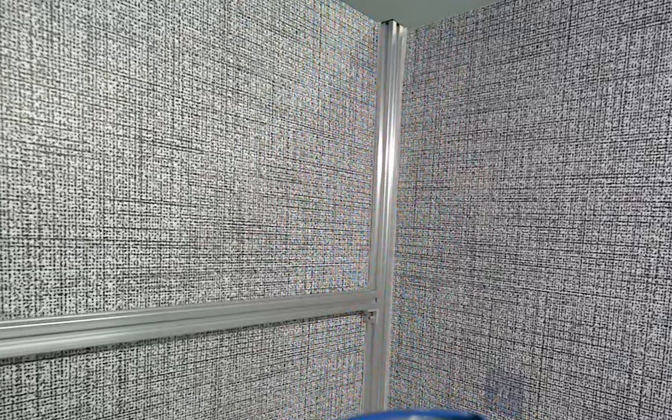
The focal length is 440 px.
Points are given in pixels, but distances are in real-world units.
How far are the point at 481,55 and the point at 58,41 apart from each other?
56.2 centimetres

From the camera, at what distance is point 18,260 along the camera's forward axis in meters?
0.510

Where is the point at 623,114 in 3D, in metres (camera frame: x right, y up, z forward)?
(0.385, 0.121, 0.561)

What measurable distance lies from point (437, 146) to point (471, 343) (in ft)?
1.067

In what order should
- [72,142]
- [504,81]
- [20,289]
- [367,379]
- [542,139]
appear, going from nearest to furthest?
[20,289] → [72,142] → [542,139] → [504,81] → [367,379]

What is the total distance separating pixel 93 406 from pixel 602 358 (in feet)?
2.140

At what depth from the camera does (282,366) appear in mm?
721

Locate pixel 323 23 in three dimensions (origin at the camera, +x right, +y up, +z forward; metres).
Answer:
(-0.013, 0.279, 0.778)

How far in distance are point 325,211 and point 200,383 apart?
31.9 cm

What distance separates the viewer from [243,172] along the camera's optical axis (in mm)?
678

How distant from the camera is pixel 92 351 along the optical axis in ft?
1.804

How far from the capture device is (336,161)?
31.38 inches

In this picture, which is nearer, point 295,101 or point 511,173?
point 511,173

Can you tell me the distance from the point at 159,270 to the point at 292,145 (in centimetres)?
26.5

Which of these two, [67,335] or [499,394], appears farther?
[499,394]

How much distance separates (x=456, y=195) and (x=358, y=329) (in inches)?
11.93

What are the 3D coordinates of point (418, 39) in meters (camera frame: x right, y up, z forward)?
(0.156, 0.284, 0.832)

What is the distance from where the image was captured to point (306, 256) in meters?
0.753

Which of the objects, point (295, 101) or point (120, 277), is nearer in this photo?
point (120, 277)

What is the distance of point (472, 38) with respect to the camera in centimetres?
74.6

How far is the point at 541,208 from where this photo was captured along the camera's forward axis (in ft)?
2.069

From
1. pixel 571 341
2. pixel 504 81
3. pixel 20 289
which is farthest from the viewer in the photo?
pixel 504 81

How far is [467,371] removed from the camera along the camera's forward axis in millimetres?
698
